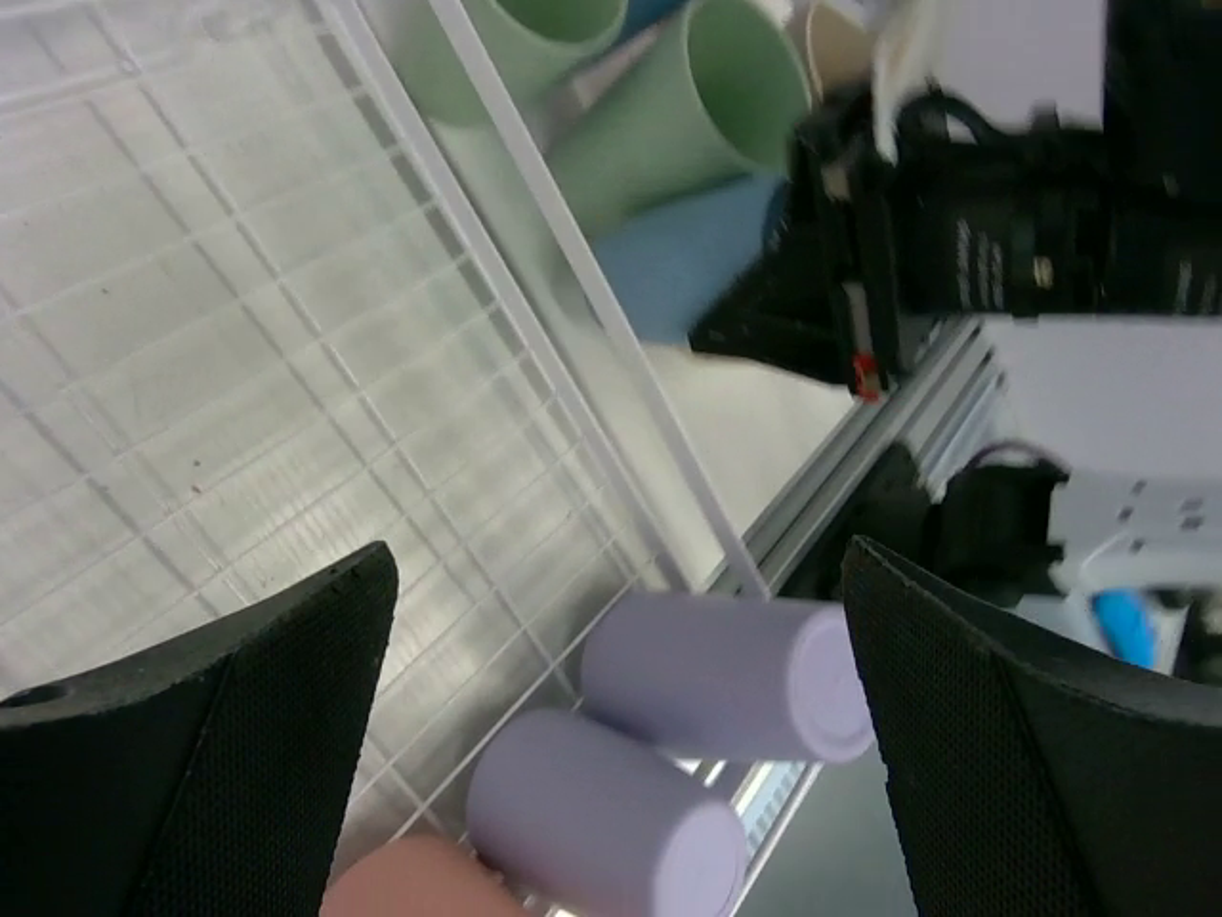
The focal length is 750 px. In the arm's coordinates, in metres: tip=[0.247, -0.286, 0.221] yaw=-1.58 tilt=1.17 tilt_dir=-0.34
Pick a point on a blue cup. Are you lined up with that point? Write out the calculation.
Blue cup: pixel (669, 266)
Going straight down, the gripper lands at: (309, 577)
Error right in the picture ~ 0.117 m
Error up in the picture ~ 0.136 m
Picture right, in the arm's axes = (cos(yaw), sin(yaw)) = (cos(-1.58), sin(-1.58)) = (-0.009, -1.000)
Picture up, in the arm's axes = (-sin(yaw), cos(yaw)) = (1.000, -0.009)
Move = error right * picture right + error up * picture up = 0.117 * (-0.009, -1.000) + 0.136 * (1.000, -0.009) = (0.135, -0.118) m
Target = tip + move = (0.247, -0.286) + (0.135, -0.118) = (0.382, -0.404) m
Distance to move = sqrt(0.135**2 + (-0.118)**2) = 0.179 m
Lined up (within 0.02 m)? 0.179 >= 0.02, so no
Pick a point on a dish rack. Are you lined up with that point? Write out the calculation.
Dish rack: pixel (277, 352)
Going straight down, the gripper lands at: (309, 577)
Error right in the picture ~ -0.021 m
Error up in the picture ~ 0.094 m
Picture right, in the arm's axes = (cos(yaw), sin(yaw)) = (cos(-1.58), sin(-1.58)) = (-0.009, -1.000)
Picture up, in the arm's axes = (-sin(yaw), cos(yaw)) = (1.000, -0.009)
Move = error right * picture right + error up * picture up = -0.021 * (-0.009, -1.000) + 0.094 * (1.000, -0.009) = (0.094, 0.020) m
Target = tip + move = (0.247, -0.286) + (0.094, 0.020) = (0.341, -0.266) m
Distance to move = sqrt(0.094**2 + 0.020**2) = 0.096 m
Lined up (within 0.02 m)? 0.096 >= 0.02, so no
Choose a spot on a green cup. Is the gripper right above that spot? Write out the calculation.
Green cup: pixel (537, 39)
Going straight down, the gripper lands at: (309, 577)
Error right in the picture ~ 0.043 m
Error up in the picture ~ 0.209 m
Picture right, in the arm's axes = (cos(yaw), sin(yaw)) = (cos(-1.58), sin(-1.58)) = (-0.009, -1.000)
Picture up, in the arm's axes = (-sin(yaw), cos(yaw)) = (1.000, -0.009)
Move = error right * picture right + error up * picture up = 0.043 * (-0.009, -1.000) + 0.209 * (1.000, -0.009) = (0.209, -0.045) m
Target = tip + move = (0.247, -0.286) + (0.209, -0.045) = (0.456, -0.331) m
Distance to move = sqrt(0.209**2 + (-0.045)**2) = 0.214 m
Lined up (within 0.02 m)? 0.214 >= 0.02, so no
